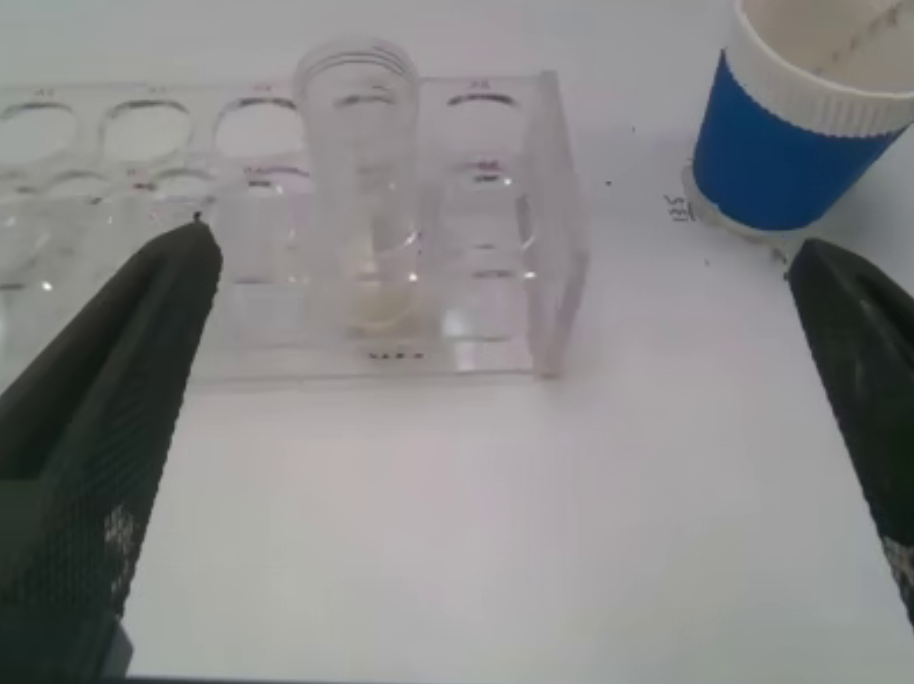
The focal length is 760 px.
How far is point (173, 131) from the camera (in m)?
0.24
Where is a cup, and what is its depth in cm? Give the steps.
Position in the image: (796, 131)
Endpoints: (735, 9), (878, 155)
Apparent span = sqrt((878 - 735)^2 + (155 - 9)^2) = 204 px
True span ≈ 7.1 cm
Distance = focal length * true span / apparent span = 760 * 7.1 / 204 = 26.5 cm
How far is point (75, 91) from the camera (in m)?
0.25
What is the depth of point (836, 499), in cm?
25.2
